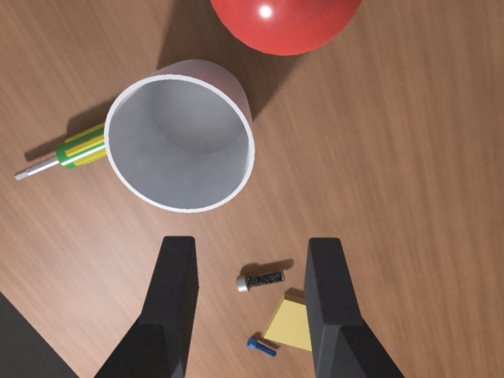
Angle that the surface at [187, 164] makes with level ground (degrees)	82
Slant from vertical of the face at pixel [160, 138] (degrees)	10
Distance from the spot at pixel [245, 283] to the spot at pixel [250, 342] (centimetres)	6.9
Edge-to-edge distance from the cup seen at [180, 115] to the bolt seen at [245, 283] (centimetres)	9.3
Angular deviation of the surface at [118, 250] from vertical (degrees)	90
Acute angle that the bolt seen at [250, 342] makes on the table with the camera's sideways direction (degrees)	35
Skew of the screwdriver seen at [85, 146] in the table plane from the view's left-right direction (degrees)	24
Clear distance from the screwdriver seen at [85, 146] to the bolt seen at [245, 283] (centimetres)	12.0
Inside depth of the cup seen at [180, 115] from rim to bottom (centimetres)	5.1
